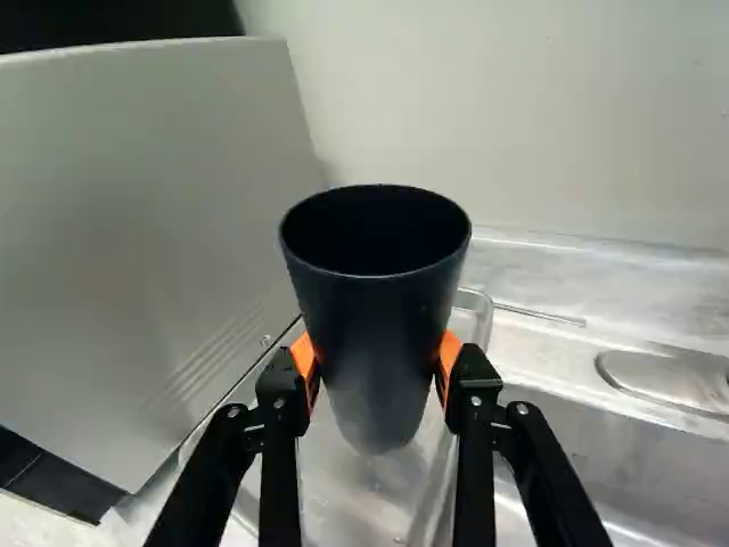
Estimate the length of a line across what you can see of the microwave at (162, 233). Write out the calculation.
True span ~ 34.1 cm
Edge pixels: (162, 41), (162, 462)
Span in the image = 462 - 41 = 421 px
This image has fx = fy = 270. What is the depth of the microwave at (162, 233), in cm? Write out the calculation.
Distance from the camera = focal length * true span / span in the image = 270 * 34.1 / 421 = 21.9 cm
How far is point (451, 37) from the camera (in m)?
0.272
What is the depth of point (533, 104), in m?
0.275
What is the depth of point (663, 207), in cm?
27.6
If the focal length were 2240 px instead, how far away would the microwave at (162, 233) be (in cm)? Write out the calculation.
Distance from the camera = focal length * true span / span in the image = 2240 * 34.1 / 421 = 181.4 cm
